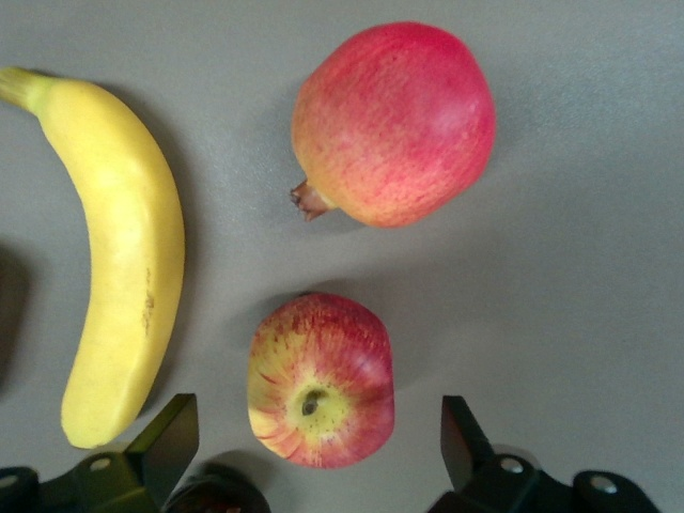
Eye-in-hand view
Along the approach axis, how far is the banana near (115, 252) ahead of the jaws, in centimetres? 2.0 cm.
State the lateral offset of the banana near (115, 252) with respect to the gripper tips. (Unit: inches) Left 3.5 in.
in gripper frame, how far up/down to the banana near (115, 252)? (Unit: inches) Up 2.5 in.
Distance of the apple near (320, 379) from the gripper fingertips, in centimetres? 1.5 cm.
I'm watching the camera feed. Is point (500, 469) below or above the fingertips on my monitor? Below.
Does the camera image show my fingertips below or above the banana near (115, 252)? Below.
